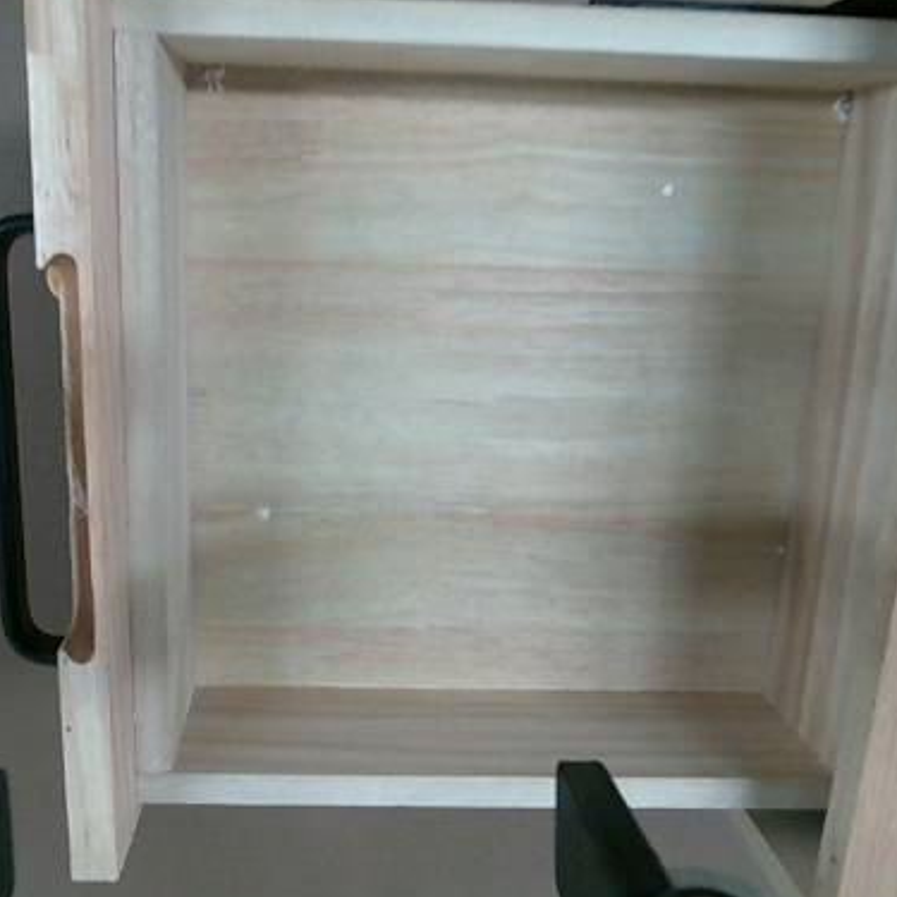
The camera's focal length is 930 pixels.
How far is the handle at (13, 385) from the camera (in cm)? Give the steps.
Physical span ~ 16.0 cm
Edges: (2, 221), (32, 658)
Span in pixels = sqrt((32 - 2)**2 + (658 - 221)**2) = 438 px
Distance = focal length * physical span / span in pixels = 930 * 16.0 / 438 = 34.0 cm
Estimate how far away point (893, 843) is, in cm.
30.9
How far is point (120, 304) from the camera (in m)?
0.29
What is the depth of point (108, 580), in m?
0.30
